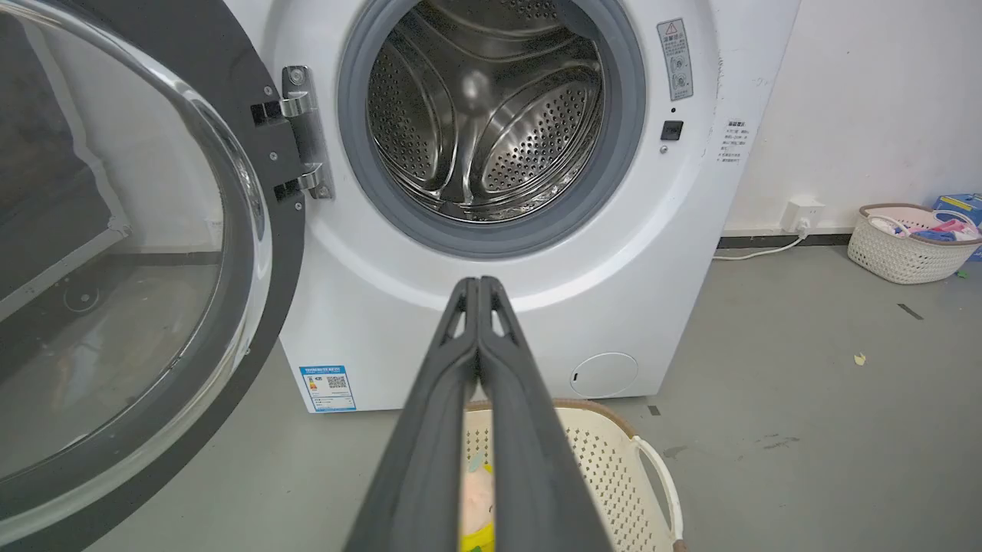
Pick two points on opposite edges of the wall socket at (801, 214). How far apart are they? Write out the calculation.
Physical size ≈ 11.4 cm
Endpoints: (795, 233), (808, 196)
Size in the image = sqrt((808 - 795)^2 + (233 - 196)^2) = 39 px
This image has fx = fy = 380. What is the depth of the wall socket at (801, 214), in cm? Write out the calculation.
Distance = focal length * physical size / size in the image = 380 * 11.4 / 39 = 111.1 cm
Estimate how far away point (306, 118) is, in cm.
39.0
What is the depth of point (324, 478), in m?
0.561
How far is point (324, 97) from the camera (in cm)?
38.6
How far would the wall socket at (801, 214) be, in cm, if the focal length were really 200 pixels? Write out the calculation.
Distance = focal length * physical size / size in the image = 200 * 11.4 / 39 = 58.5 cm
